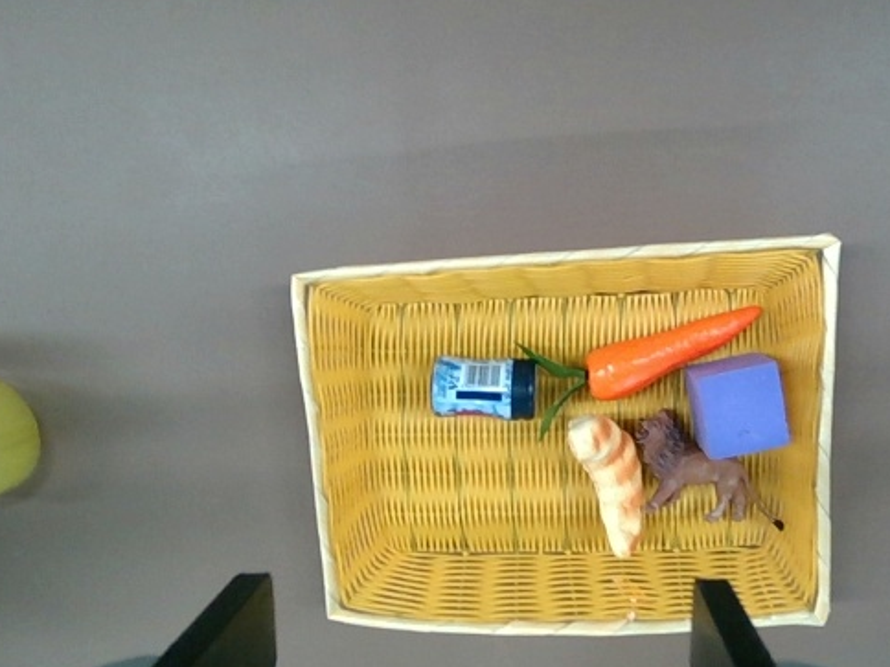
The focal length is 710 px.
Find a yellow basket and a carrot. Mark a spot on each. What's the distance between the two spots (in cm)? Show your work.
Yellow basket: pixel (462, 526), depth: about 60.2 cm
Carrot: pixel (620, 368), depth: about 54.2 cm
Difference in the image plane: about 18.6 cm
Depth difference = 60.2 - 54.2 = 6.0 cm
Straight-line distance = sqrt(difference in the image plane^2 + depth difference^2) = sqrt(18.6^2 + 6.0^2) = 19.5 cm
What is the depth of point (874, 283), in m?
0.55
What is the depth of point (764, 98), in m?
0.53
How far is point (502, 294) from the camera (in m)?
0.56
